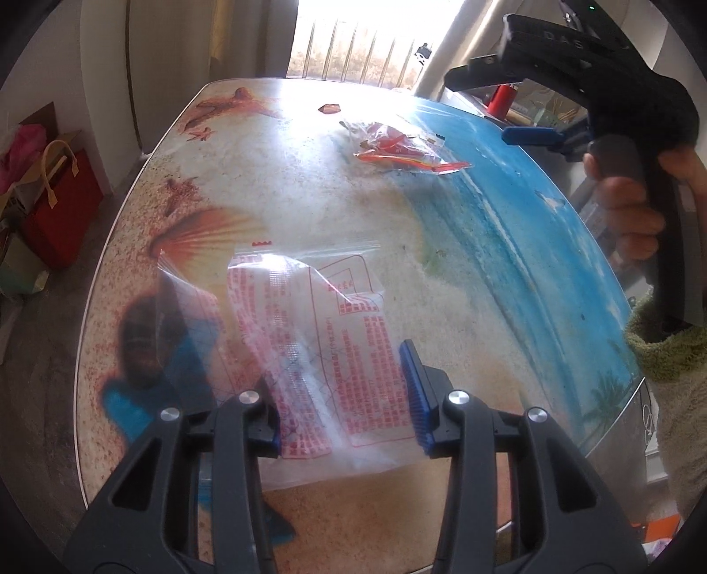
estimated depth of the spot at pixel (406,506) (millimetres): 95
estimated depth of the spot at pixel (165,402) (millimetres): 96
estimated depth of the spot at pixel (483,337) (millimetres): 157
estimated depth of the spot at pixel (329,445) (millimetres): 100
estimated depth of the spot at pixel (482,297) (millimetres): 175
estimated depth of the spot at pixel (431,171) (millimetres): 244
